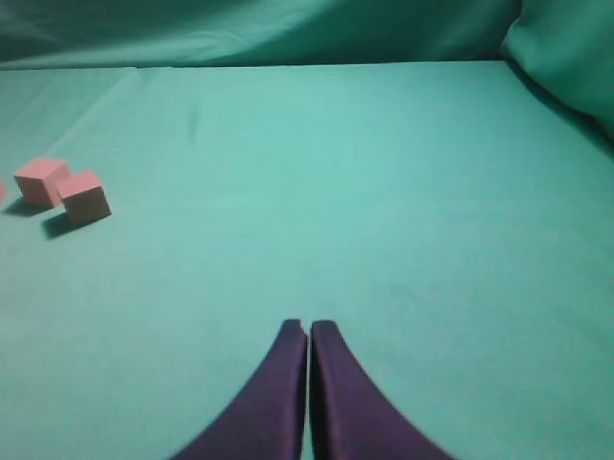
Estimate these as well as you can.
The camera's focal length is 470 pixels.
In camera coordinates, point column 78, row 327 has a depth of 28 cm.
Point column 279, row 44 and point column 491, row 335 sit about 52 cm from each other.
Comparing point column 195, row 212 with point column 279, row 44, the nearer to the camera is point column 195, row 212.
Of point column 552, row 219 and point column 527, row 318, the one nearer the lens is point column 527, row 318.
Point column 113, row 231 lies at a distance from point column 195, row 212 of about 6 cm.
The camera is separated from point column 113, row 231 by 36 cm.
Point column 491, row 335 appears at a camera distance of 26 cm.
